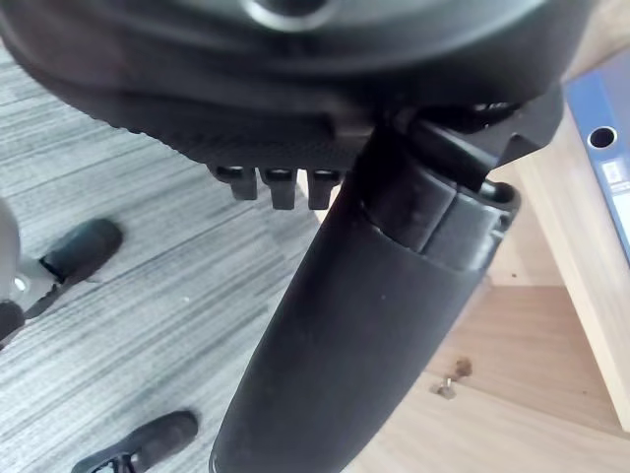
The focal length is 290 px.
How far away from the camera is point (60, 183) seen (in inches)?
19.55

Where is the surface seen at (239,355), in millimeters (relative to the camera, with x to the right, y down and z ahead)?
(-178, 210, 603)

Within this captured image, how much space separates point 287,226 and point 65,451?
54.8 centimetres

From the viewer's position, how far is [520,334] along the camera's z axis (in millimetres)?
626

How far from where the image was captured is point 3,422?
43.7 cm

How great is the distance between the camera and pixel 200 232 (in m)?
0.590

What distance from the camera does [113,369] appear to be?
20.06 inches

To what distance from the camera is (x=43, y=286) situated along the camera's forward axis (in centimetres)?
42.3

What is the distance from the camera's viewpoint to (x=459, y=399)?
0.575 m

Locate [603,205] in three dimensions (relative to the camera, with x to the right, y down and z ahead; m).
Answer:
(0.361, -0.061, 0.381)

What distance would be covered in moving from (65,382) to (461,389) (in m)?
0.708

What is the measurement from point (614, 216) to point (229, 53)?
0.515 metres

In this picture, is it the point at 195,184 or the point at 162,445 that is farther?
the point at 195,184

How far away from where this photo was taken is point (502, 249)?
0.775m

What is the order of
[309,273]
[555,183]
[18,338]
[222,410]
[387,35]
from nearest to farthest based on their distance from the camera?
[387,35] < [309,273] < [555,183] < [18,338] < [222,410]

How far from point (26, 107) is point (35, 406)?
0.487 m

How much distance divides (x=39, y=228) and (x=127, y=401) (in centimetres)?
32.5

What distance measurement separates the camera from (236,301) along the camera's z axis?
0.610m

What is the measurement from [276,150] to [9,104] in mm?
684

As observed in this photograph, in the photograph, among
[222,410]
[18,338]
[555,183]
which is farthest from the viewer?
[222,410]

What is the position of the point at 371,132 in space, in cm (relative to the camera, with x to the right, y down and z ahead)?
(0.8, -2.1, 5.3)

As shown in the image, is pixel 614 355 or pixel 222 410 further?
pixel 222 410

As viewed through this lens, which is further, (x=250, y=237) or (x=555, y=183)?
(x=250, y=237)
